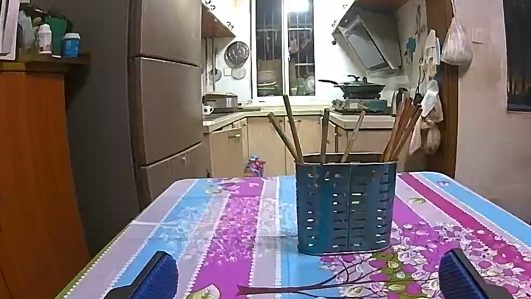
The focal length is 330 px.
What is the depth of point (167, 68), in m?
1.074
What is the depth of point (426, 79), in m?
1.835
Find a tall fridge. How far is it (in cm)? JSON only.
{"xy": [135, 107], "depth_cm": 92.4}
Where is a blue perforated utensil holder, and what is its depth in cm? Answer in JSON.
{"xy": [344, 203], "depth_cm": 46.2}
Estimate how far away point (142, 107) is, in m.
0.926
